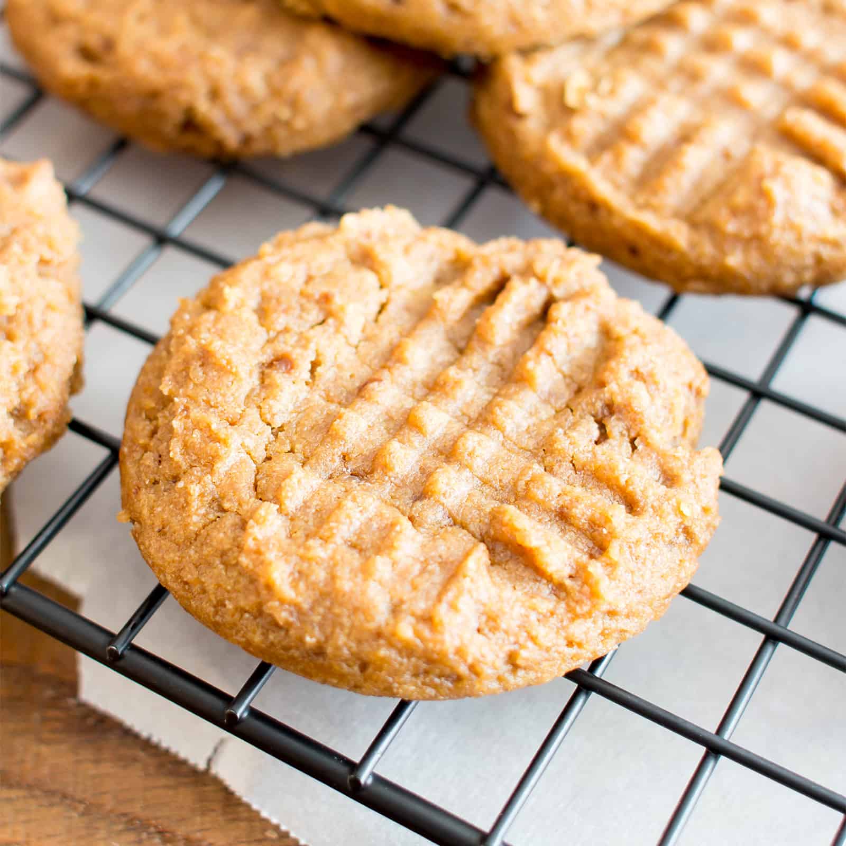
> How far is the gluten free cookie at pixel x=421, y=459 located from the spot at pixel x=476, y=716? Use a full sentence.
The gluten free cookie at pixel x=421, y=459 and the spot at pixel x=476, y=716 are 0.034 m apart.
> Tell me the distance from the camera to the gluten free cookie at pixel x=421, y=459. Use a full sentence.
From the lens, the gluten free cookie at pixel x=421, y=459 is about 0.163 m away.
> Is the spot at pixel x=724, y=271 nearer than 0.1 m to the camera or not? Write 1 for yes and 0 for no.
0
